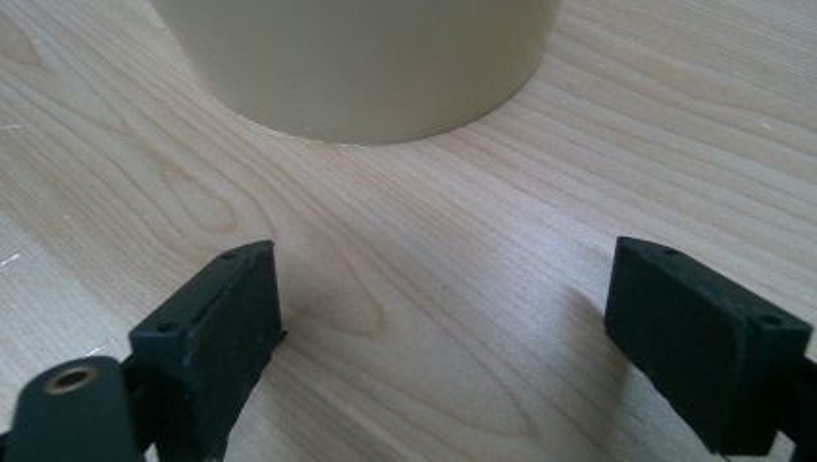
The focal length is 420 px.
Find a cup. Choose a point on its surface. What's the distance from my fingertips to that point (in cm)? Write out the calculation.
Where the fingertips would meet: pixel (440, 255), depth ≈ 11.2 cm
Cup: pixel (343, 72), depth ≈ 10.4 cm
Forward = object depth - fingertip depth = 10.4 - 11.2 = -0.8 cm
Right of the fingertips ≈ -2.5 cm
Down from the fingertips ≈ -4.6 cm
Straight-line distance = √(forward² + right² + down²) = √((-0.8)² + (-2.5)² + (-4.6)²) = 5.3 cm
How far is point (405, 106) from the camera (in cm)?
11.6
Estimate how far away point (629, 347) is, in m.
0.089
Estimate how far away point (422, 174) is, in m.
0.123
